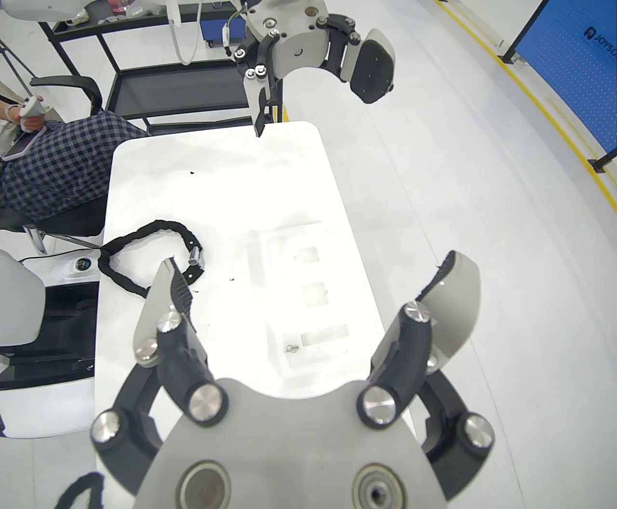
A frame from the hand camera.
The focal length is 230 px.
what's the gap in depth from the small metal key at 291,347 to the black rack at 179,92
Answer:
0.534 metres.
Is the surface at 68,252 more in the foreground than the surface at 129,349?
Answer:
No.
How far is the white foam tray at 274,271 from where the picture was taken?
Answer:
0.493 metres.
Depth of the surface at 524,231 from the viewer?
Answer:
1.356 metres.
